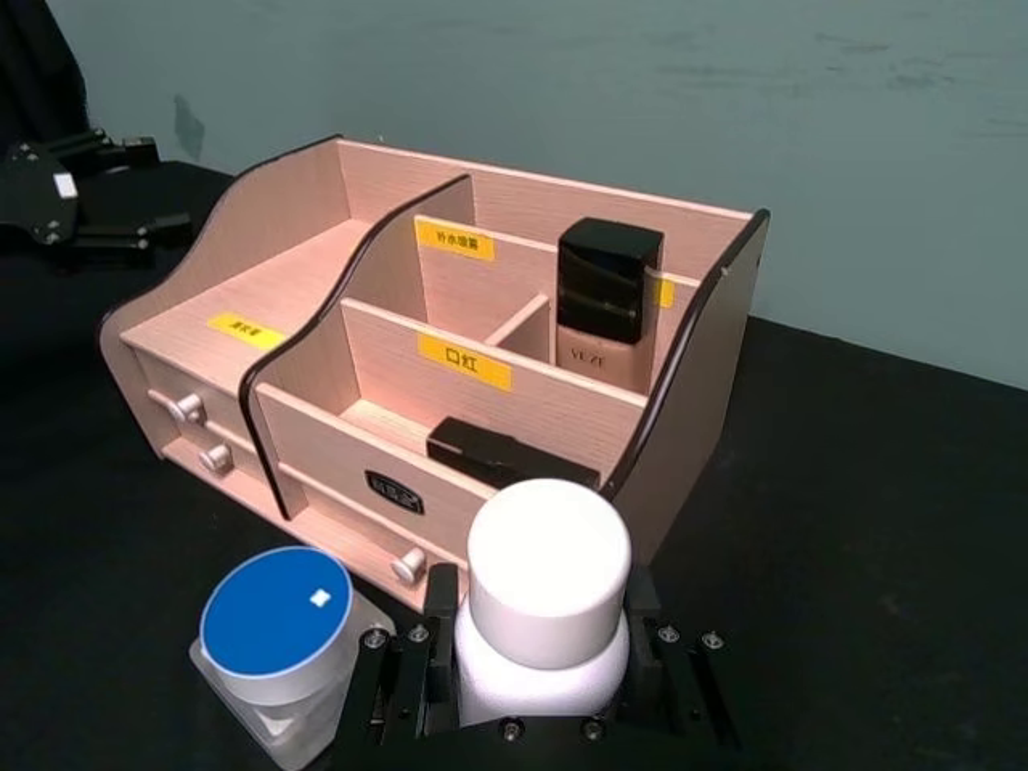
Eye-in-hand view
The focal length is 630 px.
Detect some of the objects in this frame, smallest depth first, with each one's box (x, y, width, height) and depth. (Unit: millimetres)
1. blue lid jar: [199, 546, 154, 159]; 220 mm
2. black cap foundation bottle: [557, 218, 106, 176]; 257 mm
3. wooden desktop organizer: [101, 138, 667, 469]; 302 mm

